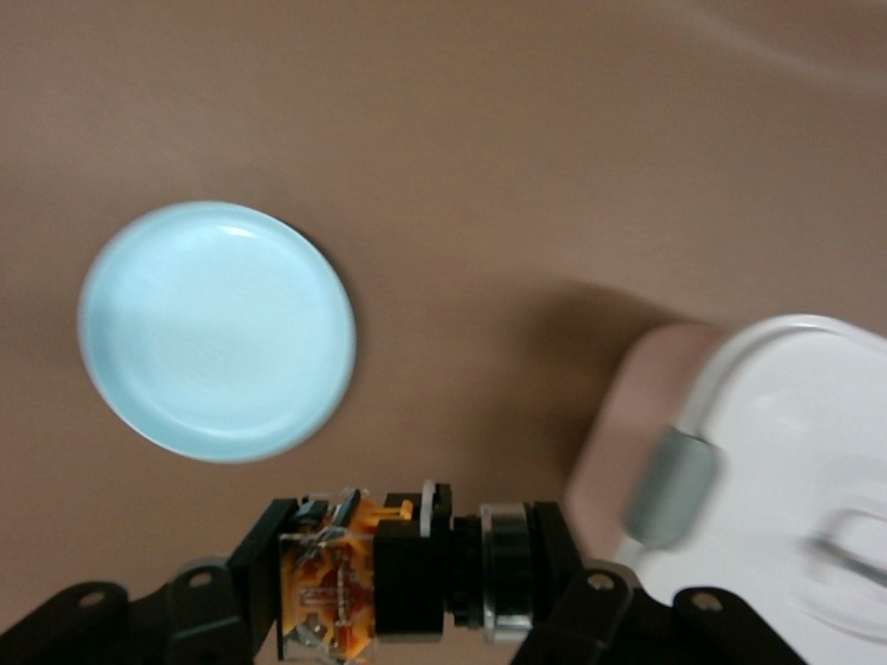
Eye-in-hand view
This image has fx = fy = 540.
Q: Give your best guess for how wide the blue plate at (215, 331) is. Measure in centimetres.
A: 19
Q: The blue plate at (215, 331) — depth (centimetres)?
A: 39
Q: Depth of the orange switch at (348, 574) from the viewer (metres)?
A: 0.13
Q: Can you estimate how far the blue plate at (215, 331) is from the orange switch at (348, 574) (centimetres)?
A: 30
